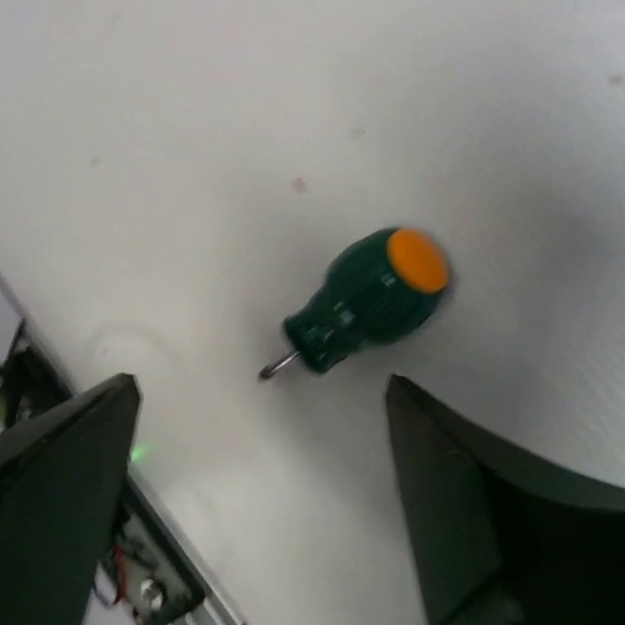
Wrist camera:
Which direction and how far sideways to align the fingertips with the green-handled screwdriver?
36 millimetres to the right.
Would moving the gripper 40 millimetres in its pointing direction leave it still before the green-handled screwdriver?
No.
